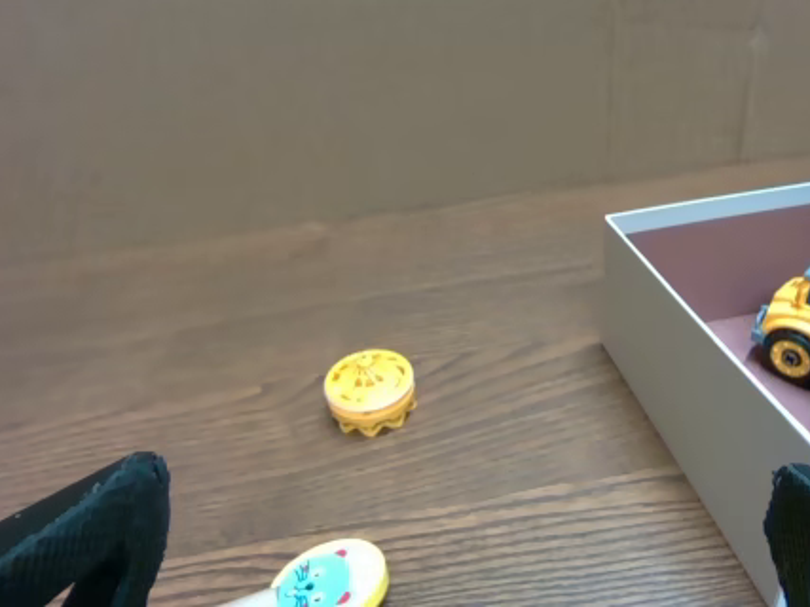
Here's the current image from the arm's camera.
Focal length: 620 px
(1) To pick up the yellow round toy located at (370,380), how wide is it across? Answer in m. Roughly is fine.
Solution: It measures about 0.05 meters.
